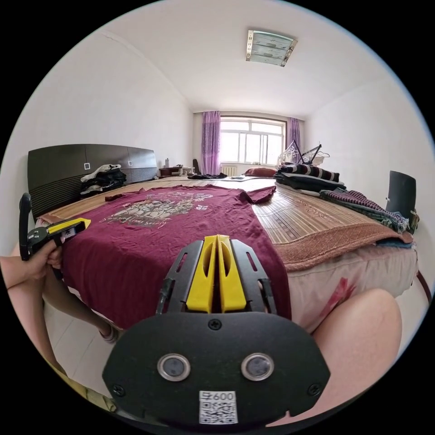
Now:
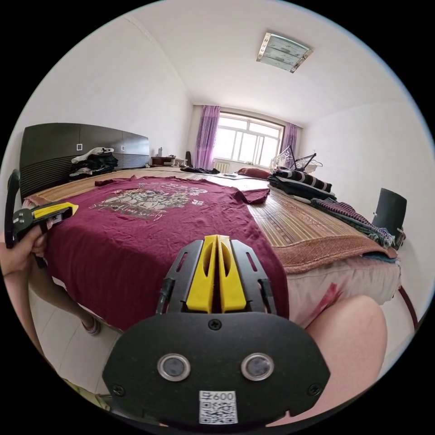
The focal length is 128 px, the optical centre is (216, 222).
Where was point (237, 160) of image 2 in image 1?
[243, 161]
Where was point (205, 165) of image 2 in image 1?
[212, 171]
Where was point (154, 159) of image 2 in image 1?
[162, 170]
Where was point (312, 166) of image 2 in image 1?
[320, 158]
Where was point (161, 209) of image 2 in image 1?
[165, 217]
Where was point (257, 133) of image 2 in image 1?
[260, 133]
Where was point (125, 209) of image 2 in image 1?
[132, 220]
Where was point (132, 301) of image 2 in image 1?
[136, 303]
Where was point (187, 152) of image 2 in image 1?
[194, 159]
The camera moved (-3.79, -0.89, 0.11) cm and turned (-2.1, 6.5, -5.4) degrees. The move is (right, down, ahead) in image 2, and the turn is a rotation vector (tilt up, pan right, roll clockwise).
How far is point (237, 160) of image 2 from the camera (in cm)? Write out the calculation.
Same point in image 1: (243, 161)
Lens distortion: too large to triangulate
Depth by eye ≈ 503.6 cm
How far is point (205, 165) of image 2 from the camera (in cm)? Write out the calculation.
Same point in image 1: (212, 171)
Lens distortion: small
Corrected for the turn = (212, 171) rotated by (2.1, -6.5, 5.4) degrees = (202, 164)
Disparity in x = 202 − 205 = -3 px, too small to triangulate
Depth by eye ≈ 495.9 cm
